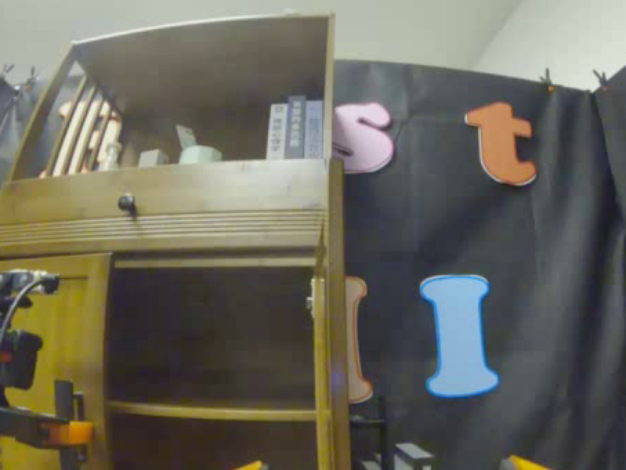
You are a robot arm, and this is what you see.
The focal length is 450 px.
farther one between the point at column 100, row 340 and the point at column 368, row 444 = point at column 368, row 444
proximity winner the point at column 491, row 94 vs the point at column 433, row 386 = point at column 433, row 386
further back: the point at column 76, row 6 or the point at column 122, row 191 = point at column 76, row 6
measured distance the point at column 285, row 295 to the point at column 491, row 94 (centimeters) = 90.2
